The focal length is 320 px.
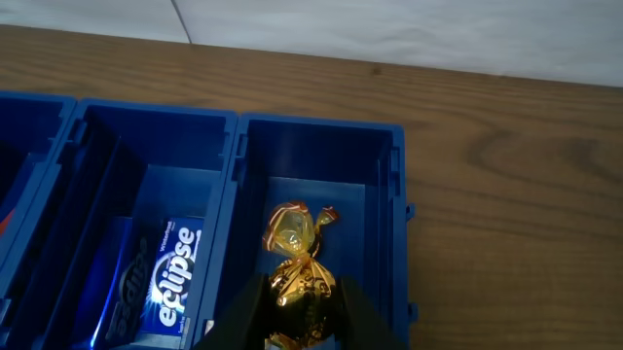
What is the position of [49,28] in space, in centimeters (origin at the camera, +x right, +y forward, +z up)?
(-26.6, 32.4, 15.3)

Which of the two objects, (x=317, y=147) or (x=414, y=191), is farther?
(x=414, y=191)

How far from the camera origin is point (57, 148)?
18.2cm

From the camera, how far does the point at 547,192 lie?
0.27 m

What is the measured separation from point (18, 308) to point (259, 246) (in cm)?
13.7

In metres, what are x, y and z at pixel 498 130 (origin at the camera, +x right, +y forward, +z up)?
(0.176, 0.295, 0.044)

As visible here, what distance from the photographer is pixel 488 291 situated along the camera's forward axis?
0.779 feet

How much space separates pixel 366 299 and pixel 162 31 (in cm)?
33.3

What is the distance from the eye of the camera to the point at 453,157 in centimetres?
28.2

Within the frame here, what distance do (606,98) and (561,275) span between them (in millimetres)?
195

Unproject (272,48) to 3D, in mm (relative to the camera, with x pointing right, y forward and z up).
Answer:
(-38, 319, 130)

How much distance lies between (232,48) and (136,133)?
0.496ft

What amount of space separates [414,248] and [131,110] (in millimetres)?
222

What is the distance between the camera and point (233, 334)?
0.06 metres

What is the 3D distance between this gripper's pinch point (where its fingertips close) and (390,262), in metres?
0.08

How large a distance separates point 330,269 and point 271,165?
0.09 m

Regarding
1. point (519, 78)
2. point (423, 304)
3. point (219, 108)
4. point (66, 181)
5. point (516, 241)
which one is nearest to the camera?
point (66, 181)

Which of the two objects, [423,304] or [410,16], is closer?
[423,304]

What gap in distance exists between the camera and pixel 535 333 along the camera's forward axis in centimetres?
22.7

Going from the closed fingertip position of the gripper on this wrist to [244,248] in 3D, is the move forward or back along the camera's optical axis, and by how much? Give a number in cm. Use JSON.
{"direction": "forward", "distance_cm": 10.3}

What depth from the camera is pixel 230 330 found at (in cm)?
6.5

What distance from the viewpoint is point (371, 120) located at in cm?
29.5

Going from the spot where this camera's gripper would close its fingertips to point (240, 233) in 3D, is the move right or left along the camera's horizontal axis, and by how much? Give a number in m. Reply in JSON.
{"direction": "left", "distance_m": 0.041}

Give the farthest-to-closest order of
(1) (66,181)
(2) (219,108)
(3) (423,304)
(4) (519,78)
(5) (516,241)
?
(4) (519,78) > (2) (219,108) > (5) (516,241) > (3) (423,304) > (1) (66,181)

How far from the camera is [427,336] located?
0.22 metres

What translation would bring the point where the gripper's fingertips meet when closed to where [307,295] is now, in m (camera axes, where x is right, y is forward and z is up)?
(-0.001, -0.012, -0.002)
